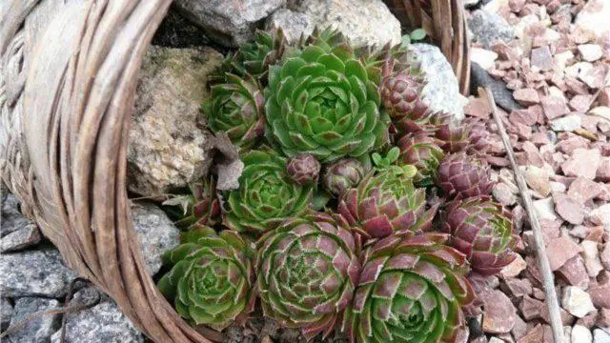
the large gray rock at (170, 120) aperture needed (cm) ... 5.4
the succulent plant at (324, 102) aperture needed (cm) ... 8.0
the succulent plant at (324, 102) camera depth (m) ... 0.635
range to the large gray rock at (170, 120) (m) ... 0.646
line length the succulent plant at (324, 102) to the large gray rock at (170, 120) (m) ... 0.106
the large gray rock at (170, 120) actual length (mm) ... 101
